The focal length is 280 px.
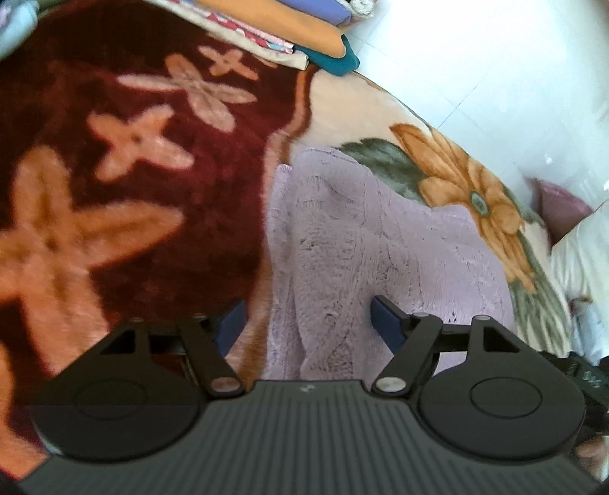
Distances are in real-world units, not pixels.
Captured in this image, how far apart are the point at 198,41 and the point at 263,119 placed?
19.6 cm

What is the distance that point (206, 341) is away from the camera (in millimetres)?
81

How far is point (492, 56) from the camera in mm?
544

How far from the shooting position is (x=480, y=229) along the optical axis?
50.0cm

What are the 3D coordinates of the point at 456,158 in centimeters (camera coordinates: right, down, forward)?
(34.8, -18.0, 58.9)

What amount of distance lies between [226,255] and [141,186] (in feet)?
0.27

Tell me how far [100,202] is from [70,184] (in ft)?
0.10

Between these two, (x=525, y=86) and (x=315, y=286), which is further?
(x=525, y=86)

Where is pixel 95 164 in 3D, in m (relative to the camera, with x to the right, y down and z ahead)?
(-0.157, -0.052, 0.160)

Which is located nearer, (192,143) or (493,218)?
(192,143)

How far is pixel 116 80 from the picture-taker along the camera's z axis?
202 millimetres

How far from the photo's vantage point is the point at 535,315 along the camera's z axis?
0.37 metres

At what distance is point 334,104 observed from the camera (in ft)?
1.44

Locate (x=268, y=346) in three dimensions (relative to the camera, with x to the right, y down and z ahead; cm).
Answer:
(-2.3, 6.4, 15.4)

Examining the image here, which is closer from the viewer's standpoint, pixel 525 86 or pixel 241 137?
pixel 241 137

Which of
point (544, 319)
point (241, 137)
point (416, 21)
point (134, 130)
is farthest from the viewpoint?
point (416, 21)

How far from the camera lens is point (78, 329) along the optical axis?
103 mm

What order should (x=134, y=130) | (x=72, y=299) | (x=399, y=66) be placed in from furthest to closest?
1. (x=399, y=66)
2. (x=134, y=130)
3. (x=72, y=299)

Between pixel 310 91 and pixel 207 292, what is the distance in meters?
0.38

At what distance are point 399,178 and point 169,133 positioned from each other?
1.105ft

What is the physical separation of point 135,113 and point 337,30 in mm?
368

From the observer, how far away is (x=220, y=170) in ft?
0.74

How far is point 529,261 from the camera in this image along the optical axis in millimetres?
578
